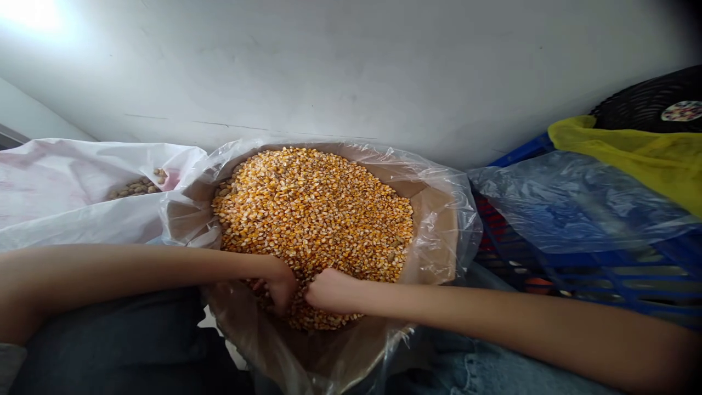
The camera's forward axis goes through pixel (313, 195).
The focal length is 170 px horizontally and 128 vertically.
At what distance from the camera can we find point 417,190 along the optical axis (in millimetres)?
424

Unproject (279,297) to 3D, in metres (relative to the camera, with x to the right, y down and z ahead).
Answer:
(-0.048, 0.192, 0.245)

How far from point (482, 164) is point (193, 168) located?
0.658 metres

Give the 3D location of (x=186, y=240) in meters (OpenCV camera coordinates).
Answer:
(-0.184, 0.086, 0.250)

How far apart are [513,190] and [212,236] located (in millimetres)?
540

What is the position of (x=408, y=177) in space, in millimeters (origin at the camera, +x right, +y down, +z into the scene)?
(211, -56, 381)

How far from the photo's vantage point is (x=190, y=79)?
0.315 meters

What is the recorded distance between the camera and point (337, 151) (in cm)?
42.0

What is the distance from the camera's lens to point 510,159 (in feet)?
1.205

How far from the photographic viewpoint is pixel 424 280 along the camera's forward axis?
0.845 ft

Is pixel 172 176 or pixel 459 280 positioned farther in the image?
pixel 172 176

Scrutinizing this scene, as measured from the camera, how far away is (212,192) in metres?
0.337

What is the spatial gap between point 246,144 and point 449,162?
48.7 centimetres

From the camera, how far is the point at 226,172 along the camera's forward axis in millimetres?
328

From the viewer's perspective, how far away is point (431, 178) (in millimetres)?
345

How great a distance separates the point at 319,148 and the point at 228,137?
10.04 inches

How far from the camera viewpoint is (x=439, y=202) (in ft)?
1.083

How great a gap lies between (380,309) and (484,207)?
1.386 ft

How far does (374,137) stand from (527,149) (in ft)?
0.947
